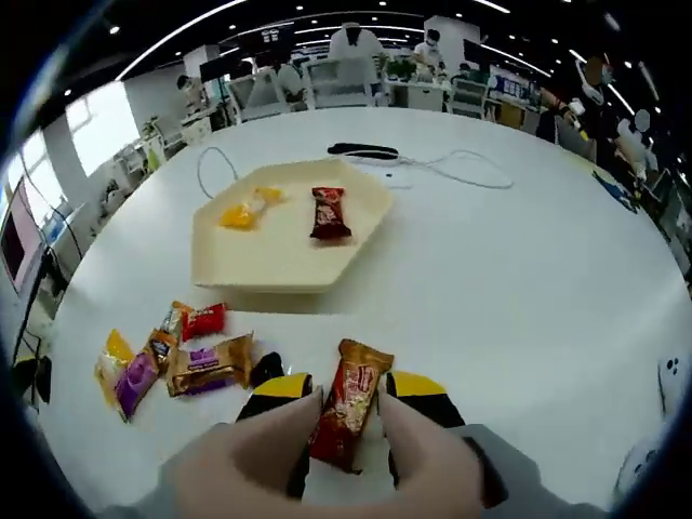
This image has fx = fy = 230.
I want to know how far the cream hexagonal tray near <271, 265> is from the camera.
0.194 metres.
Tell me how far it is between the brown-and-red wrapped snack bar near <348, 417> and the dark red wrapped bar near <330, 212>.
0.175 metres.
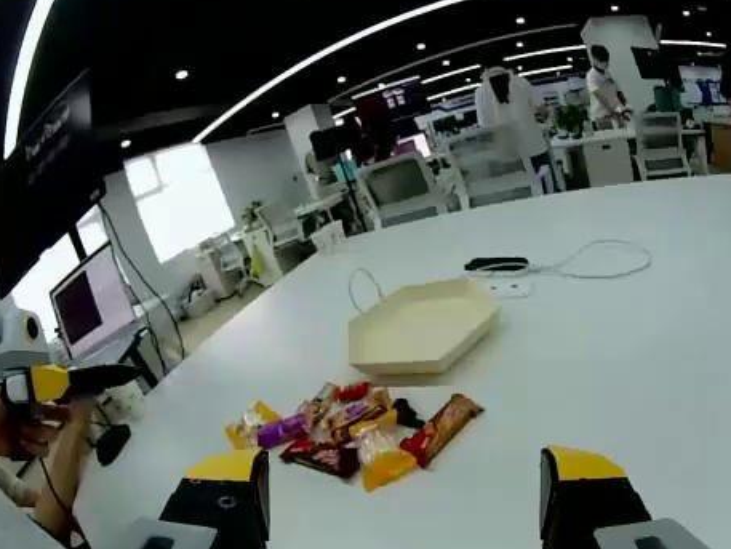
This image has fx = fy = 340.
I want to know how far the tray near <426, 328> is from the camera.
0.452 metres.
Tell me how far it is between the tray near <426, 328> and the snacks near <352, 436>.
0.197 metres.
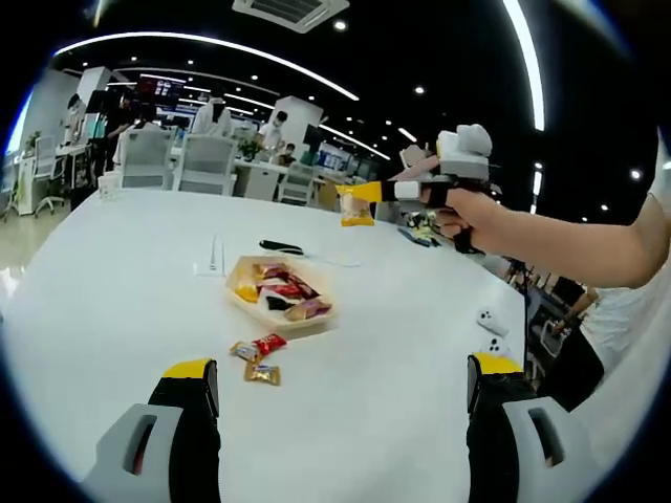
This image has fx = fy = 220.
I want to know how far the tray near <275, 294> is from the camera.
0.370 metres.
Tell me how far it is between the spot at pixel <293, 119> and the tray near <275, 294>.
5.592 metres.
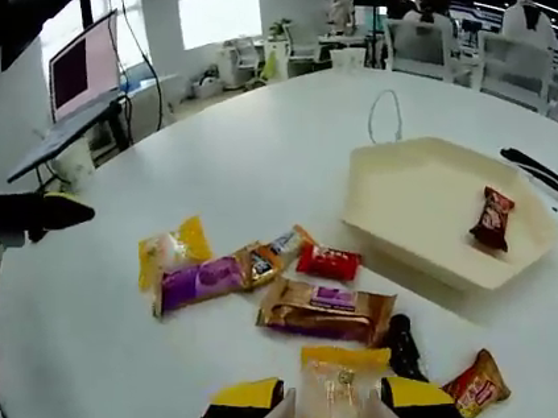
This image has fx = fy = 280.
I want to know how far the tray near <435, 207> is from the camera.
0.230 metres.
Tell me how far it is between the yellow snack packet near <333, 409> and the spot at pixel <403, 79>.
0.842 metres.
